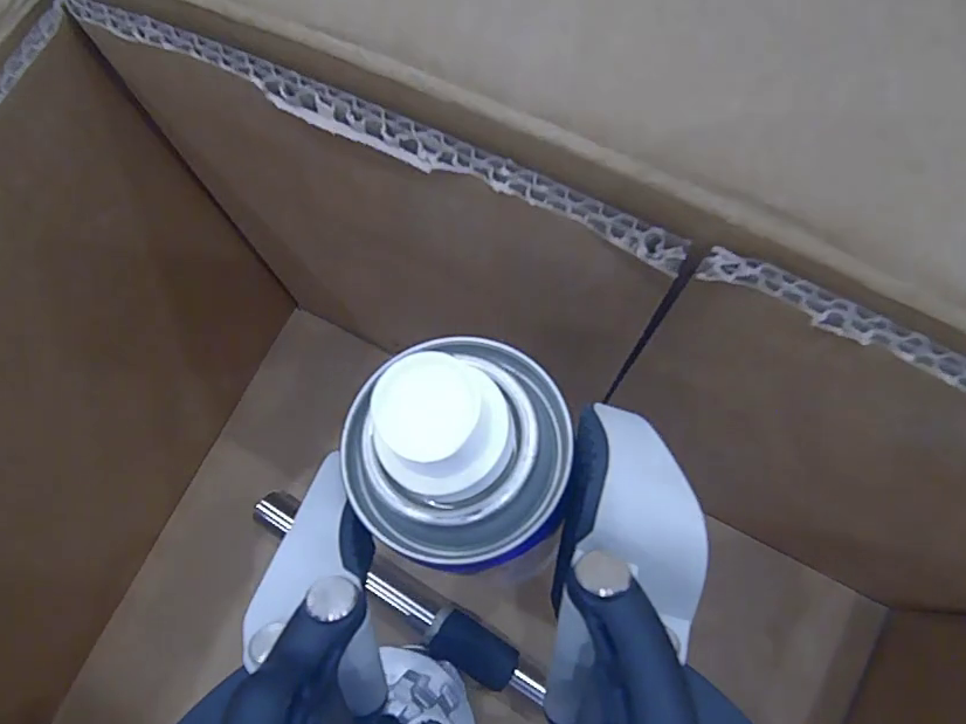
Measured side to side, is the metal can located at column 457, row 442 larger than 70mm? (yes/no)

No

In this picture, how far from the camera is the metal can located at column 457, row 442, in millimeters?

~89mm

